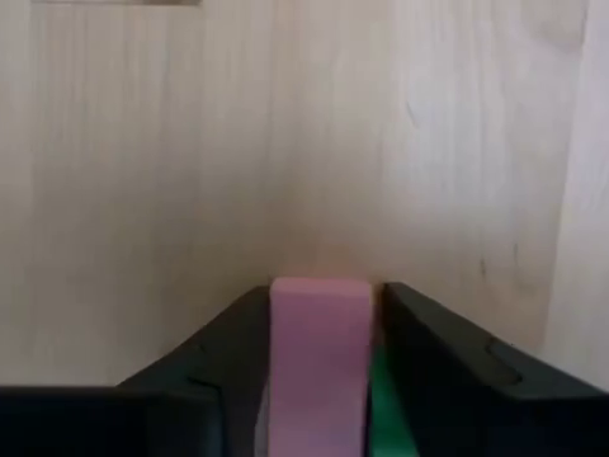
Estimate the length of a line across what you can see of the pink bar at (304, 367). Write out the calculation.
True size ≈ 2.1 cm
Edges: (270, 367), (367, 368)
Size in pixels = sqrt((367 - 270)^2 + (368 - 367)^2) = 97 px
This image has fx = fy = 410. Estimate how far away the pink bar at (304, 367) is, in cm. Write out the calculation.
Distance from the camera = focal length * true size / size in pixels = 410 * 2.1 / 97 = 8.9 cm
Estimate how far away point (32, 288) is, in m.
0.113
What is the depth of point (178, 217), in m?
0.107
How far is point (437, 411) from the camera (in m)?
0.078
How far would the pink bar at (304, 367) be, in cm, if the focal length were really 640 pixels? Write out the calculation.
Distance from the camera = focal length * true size / size in pixels = 640 * 2.1 / 97 = 13.9 cm
